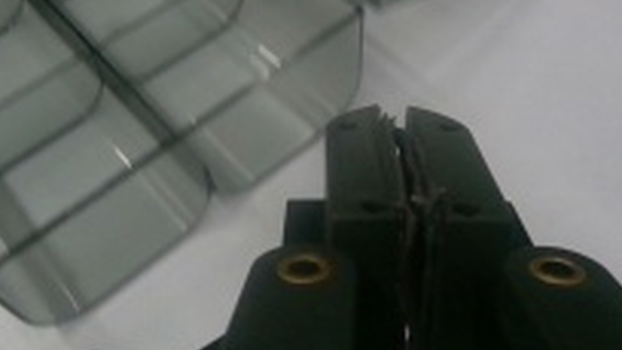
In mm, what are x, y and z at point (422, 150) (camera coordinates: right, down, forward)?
(16, -4, 94)

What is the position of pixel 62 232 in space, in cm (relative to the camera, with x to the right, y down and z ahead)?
(-5.9, 1.3, 15.8)

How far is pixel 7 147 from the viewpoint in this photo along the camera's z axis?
0.723ft

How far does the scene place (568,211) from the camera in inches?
7.85

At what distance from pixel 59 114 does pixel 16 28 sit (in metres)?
0.048

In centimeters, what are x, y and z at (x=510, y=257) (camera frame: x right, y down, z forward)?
(2.3, 0.9, 7.5)

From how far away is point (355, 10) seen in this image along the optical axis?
18.6 centimetres

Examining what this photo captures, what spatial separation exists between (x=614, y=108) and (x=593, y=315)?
175 millimetres

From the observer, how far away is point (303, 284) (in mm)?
71

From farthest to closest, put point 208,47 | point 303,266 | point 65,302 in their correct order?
point 208,47
point 65,302
point 303,266

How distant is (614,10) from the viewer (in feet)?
0.796

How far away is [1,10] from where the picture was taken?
0.245m

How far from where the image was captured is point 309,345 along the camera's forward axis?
0.062 metres

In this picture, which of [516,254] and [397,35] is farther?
[397,35]

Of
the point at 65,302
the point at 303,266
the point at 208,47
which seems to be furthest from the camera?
the point at 208,47

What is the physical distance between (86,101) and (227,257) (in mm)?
79

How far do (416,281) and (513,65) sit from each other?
0.167m

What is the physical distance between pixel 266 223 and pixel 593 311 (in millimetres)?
142

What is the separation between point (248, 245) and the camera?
0.199 metres

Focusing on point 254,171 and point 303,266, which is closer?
point 303,266

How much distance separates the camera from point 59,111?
227mm

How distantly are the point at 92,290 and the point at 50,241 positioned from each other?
3.8 centimetres
